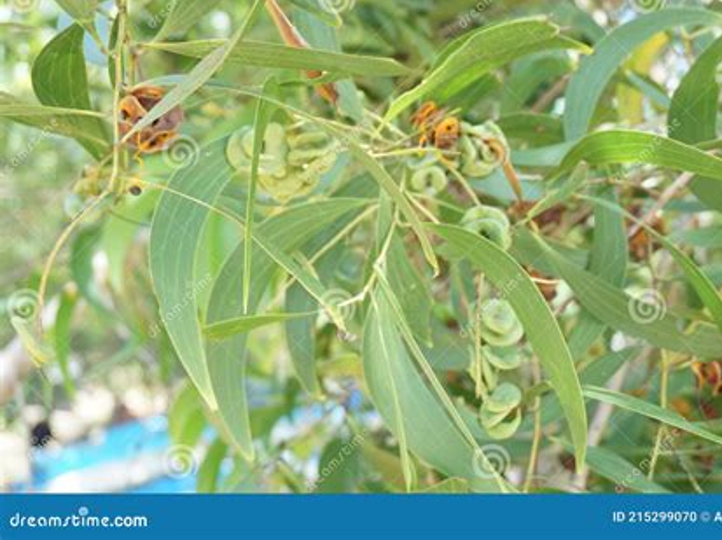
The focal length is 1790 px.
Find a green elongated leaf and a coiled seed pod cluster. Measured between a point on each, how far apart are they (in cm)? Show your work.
Green elongated leaf: at (180, 256), depth ~ 100.5 cm
Coiled seed pod cluster: at (497, 364), depth ~ 102.7 cm
Difference across the image ~ 18.9 cm
Depth difference = 102.7 - 100.5 = 2.2 cm
Straight-line distance = sqrt(difference across the image**2 + depth difference**2) = sqrt(18.9**2 + 2.2**2) = 19.0 cm
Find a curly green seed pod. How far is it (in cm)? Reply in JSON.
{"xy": [284, 159], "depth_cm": 101.3}
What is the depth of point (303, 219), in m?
1.09
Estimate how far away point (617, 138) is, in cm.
101.0
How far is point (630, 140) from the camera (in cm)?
100.2
